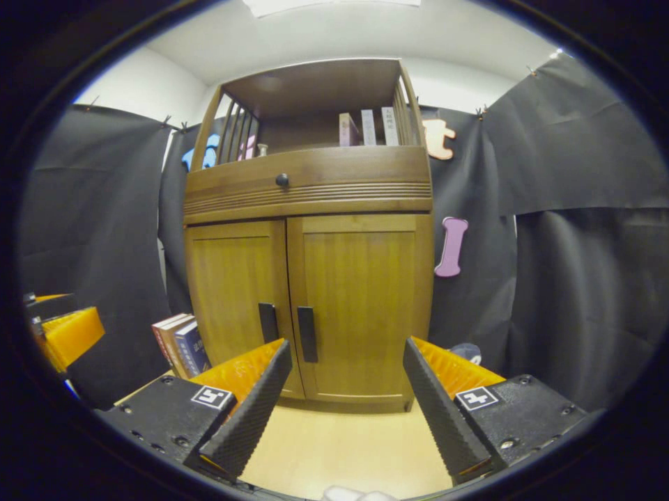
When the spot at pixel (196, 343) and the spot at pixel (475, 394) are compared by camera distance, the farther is the spot at pixel (196, 343).
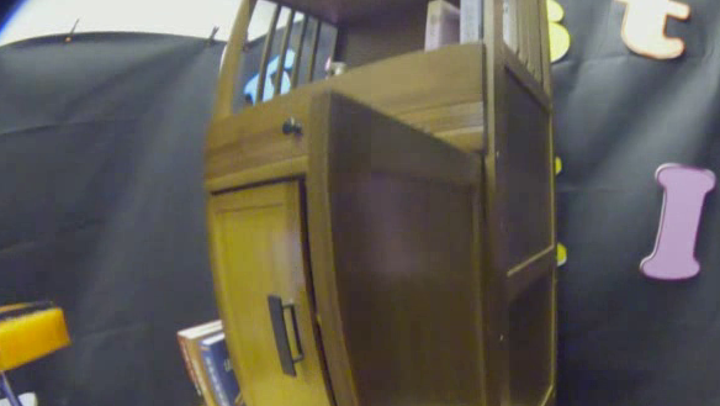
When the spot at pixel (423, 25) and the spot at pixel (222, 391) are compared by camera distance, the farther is the spot at pixel (423, 25).
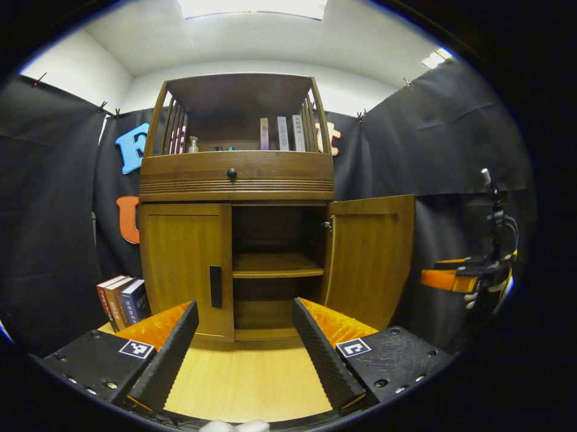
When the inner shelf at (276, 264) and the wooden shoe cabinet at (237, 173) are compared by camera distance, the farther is the inner shelf.
